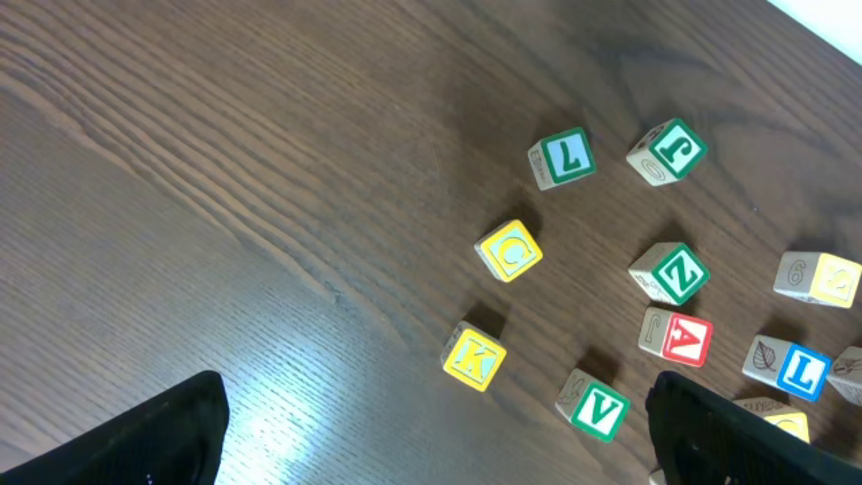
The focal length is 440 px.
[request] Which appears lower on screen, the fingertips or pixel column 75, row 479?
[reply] pixel column 75, row 479
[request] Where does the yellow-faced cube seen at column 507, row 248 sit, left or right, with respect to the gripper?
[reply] right
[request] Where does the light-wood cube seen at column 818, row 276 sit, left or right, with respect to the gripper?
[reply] right
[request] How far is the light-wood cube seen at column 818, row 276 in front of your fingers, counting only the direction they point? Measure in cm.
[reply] 17.2 centimetres
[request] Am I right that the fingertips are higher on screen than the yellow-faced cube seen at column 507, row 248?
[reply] no
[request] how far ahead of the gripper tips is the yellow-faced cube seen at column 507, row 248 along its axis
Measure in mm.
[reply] 171 millimetres
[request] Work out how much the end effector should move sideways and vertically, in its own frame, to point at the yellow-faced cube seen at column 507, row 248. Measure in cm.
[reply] right 4.6 centimetres, down 5.0 centimetres
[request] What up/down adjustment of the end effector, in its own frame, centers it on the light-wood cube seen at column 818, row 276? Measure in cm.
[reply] down 7.1 centimetres
